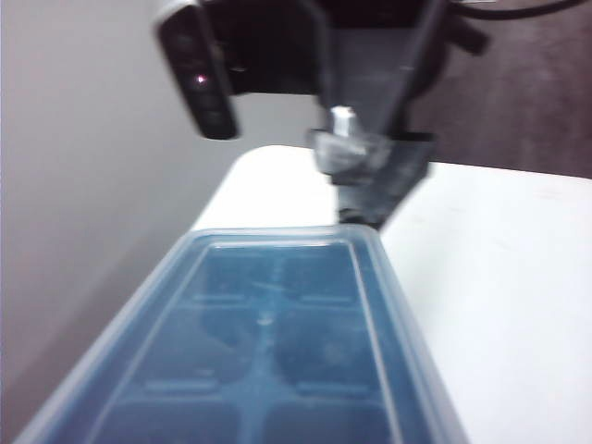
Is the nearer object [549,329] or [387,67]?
[387,67]

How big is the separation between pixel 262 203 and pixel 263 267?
0.38 metres

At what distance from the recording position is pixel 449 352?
1.079 ft

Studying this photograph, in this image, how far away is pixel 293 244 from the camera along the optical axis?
0.472 feet

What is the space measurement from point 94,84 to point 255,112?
45.0 cm

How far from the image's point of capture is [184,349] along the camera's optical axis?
11.6 cm

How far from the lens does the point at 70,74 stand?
2.091 feet

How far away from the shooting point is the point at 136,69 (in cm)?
73.6

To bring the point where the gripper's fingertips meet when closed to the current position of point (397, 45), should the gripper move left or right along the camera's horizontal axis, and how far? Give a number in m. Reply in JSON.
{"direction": "right", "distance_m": 0.044}

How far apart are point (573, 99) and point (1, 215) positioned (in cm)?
218.2

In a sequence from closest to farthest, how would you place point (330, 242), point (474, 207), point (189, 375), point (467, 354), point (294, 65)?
point (189, 375), point (330, 242), point (294, 65), point (467, 354), point (474, 207)

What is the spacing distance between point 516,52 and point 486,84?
1.417 ft

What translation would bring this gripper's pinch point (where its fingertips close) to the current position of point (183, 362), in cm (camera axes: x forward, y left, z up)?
(1.8, 2.3, 0.1)

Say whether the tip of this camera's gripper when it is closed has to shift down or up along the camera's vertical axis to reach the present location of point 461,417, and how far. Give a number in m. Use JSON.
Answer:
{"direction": "down", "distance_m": 0.096}

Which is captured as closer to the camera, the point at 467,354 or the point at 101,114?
the point at 467,354

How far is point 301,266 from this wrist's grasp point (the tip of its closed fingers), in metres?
0.05

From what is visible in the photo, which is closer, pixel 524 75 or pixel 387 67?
pixel 387 67

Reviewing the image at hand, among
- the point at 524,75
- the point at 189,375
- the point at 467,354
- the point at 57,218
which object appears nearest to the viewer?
the point at 189,375

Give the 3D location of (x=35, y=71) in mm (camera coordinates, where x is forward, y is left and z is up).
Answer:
(592, 377, 213)

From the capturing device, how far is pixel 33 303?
0.66m

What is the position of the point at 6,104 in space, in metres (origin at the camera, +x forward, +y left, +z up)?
(0.565, 0.401, 0.160)

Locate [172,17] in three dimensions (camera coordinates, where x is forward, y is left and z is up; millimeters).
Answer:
(181, 56, 88)

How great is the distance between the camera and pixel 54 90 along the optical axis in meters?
0.62

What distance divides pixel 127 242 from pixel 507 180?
26.11 inches

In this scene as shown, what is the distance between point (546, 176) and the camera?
0.47m

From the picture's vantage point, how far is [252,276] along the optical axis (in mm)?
135

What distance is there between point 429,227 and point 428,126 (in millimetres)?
1612
